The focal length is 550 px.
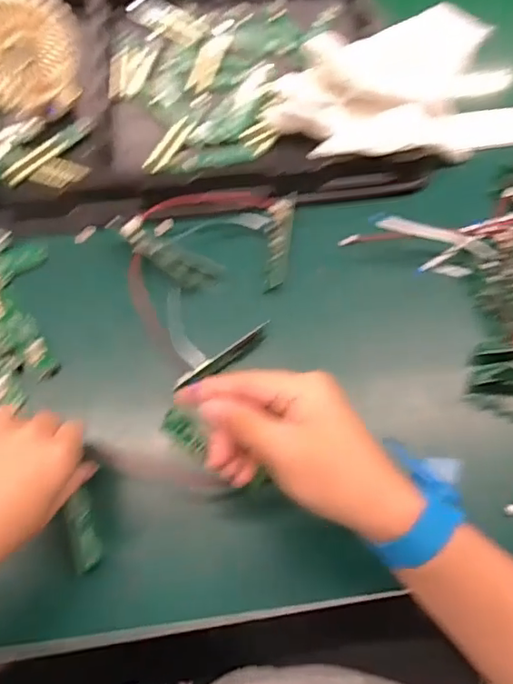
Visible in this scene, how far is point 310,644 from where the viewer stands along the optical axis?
0.487m

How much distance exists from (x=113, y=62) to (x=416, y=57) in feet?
0.934

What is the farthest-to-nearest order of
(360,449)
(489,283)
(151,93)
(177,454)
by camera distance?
(151,93) > (489,283) > (177,454) > (360,449)

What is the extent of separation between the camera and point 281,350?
17.10 inches

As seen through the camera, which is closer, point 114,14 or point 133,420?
point 133,420

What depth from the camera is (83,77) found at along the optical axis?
0.505 m

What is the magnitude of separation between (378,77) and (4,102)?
33.0 cm

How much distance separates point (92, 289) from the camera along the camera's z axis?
44.1cm

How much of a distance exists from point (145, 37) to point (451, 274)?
38.0cm

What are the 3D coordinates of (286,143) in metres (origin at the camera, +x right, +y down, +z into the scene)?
(0.027, -0.180, 0.487)

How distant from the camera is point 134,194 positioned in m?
0.453

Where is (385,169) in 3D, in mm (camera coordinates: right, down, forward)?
(112, -151, 474)

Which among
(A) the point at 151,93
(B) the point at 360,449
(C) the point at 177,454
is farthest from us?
(A) the point at 151,93

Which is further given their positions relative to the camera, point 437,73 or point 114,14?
point 114,14

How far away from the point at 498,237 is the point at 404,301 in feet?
0.299

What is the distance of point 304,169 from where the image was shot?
454mm

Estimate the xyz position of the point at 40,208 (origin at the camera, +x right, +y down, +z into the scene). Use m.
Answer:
(-0.180, -0.111, 0.443)

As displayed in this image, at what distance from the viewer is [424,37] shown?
0.465 meters

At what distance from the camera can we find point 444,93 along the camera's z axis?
482mm

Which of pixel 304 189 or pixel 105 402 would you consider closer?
pixel 105 402

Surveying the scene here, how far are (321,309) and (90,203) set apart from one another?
0.698 feet

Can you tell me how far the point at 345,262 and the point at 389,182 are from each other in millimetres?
89

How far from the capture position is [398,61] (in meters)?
0.474
